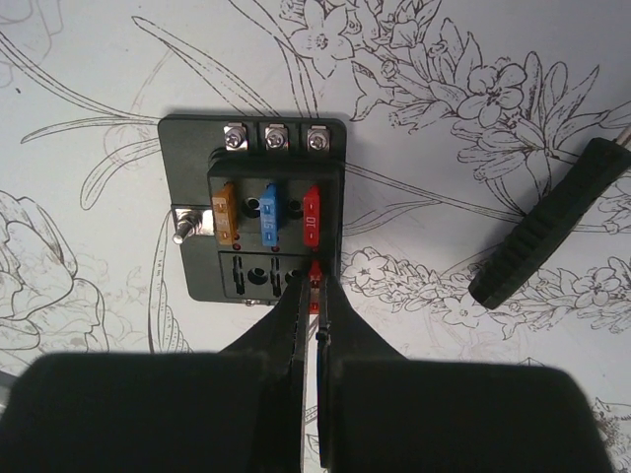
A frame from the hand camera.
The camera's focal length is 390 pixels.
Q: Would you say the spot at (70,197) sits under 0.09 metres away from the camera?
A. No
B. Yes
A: A.
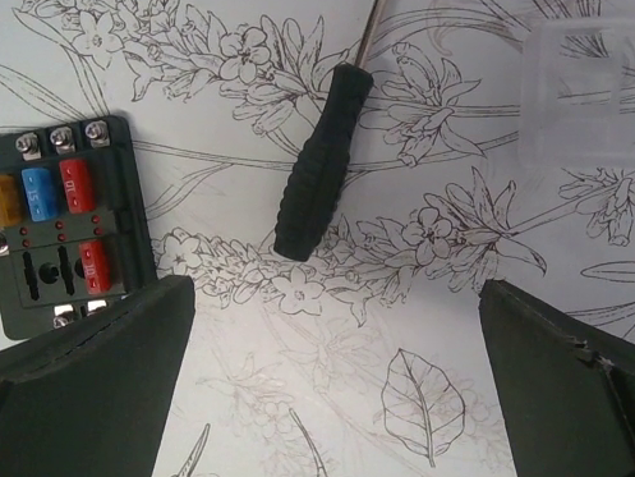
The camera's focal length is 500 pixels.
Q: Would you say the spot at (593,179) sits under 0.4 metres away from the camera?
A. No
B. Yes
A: B.
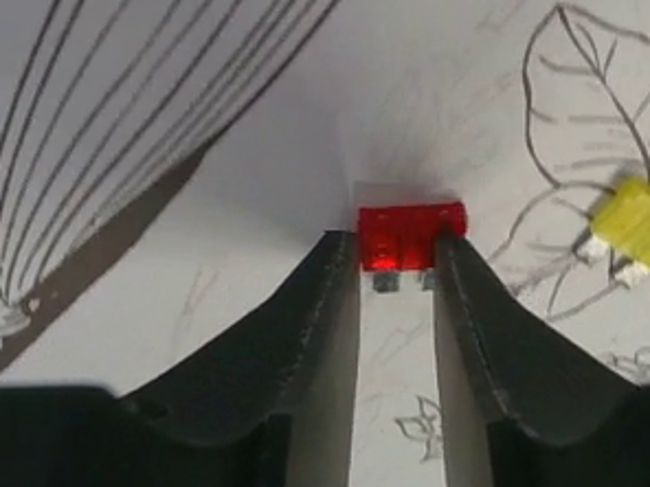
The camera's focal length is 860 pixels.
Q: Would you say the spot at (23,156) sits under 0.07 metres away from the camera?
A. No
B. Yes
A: A.
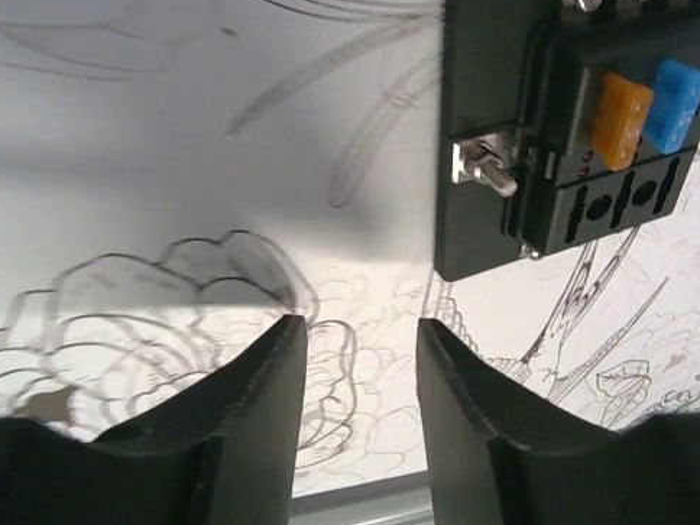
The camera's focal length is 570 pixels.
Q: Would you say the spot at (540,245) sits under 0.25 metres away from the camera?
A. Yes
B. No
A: A.
